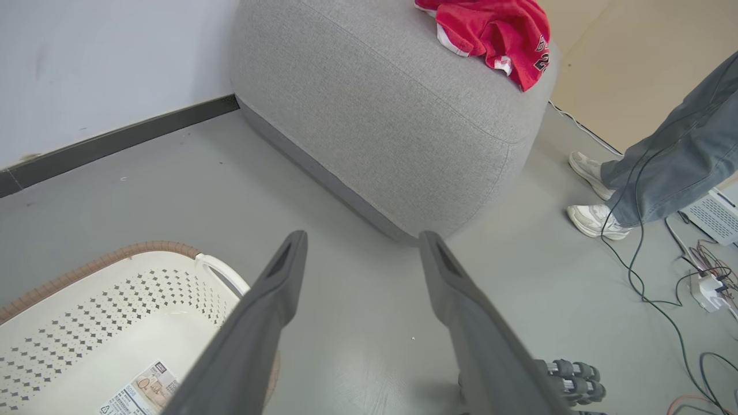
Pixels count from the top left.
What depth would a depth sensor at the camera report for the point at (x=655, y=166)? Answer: ~82.2 centimetres
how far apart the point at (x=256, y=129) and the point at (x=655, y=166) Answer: ~114.9 centimetres
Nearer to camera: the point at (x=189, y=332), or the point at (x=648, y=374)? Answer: The point at (x=189, y=332)
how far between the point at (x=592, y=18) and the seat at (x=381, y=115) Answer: ~171.2 centimetres
